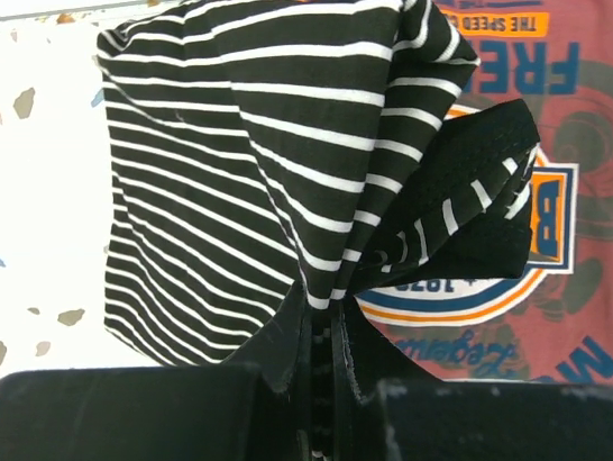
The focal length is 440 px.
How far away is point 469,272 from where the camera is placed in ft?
0.52

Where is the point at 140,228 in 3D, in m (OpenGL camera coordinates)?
(-0.085, 0.001, -0.229)

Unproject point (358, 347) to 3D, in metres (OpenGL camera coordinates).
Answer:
(0.010, -0.023, -0.086)

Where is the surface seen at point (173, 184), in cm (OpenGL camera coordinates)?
(-6.2, 2.1, -20.8)

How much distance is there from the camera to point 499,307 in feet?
0.82

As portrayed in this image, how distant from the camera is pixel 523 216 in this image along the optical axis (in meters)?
0.15

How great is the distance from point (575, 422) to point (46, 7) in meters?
0.32

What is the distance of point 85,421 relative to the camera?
0.104 feet

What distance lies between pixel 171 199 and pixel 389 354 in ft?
0.51

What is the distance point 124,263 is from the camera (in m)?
0.24

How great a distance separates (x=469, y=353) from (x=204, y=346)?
0.491 feet

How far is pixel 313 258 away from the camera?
0.12 metres

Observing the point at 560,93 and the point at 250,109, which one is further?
the point at 560,93

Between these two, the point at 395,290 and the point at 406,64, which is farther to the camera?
the point at 395,290

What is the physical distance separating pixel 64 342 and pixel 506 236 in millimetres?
277

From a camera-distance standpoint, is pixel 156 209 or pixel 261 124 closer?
pixel 261 124

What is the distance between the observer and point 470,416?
1.20 inches

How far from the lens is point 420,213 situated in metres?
0.14

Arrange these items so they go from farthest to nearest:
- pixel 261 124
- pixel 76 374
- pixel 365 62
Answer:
1. pixel 261 124
2. pixel 365 62
3. pixel 76 374

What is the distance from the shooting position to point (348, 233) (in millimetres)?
115

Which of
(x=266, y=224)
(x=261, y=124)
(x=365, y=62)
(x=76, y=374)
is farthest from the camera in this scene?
(x=266, y=224)

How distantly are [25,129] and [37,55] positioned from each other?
0.146 ft

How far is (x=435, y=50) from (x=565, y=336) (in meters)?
0.21
